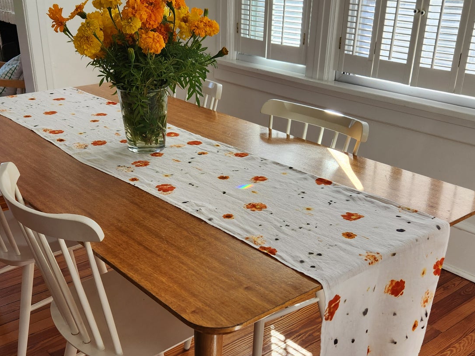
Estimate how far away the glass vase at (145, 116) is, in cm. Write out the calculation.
Edges: (147, 91), (147, 152)
True size ≈ 18.7 cm
Size in pixels = 152 - 91 = 61 px
Focal length ≈ 550 px
Distance from the camera = focal length × true size / size in pixels = 550 × 18.7 / 61 = 168.6 cm
